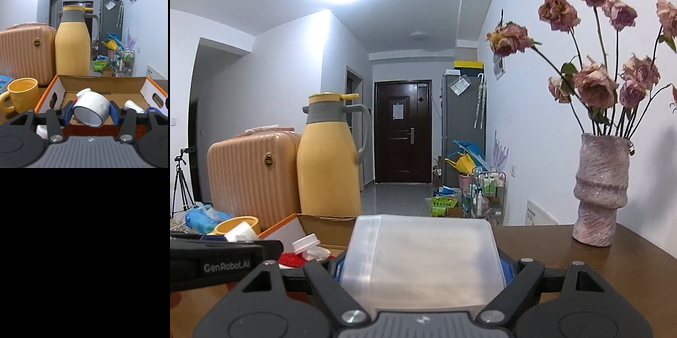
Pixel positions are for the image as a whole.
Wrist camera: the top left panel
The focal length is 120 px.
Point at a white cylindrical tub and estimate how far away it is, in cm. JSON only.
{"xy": [92, 107], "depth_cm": 12.4}
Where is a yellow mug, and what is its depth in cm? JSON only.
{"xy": [23, 95], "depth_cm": 26.8}
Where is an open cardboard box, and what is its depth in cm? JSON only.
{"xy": [103, 82], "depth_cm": 41.3}
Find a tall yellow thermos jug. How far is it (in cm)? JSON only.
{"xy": [73, 47], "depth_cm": 40.1}
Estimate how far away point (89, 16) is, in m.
0.41
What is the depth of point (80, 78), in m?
0.41
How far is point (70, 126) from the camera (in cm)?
19.0
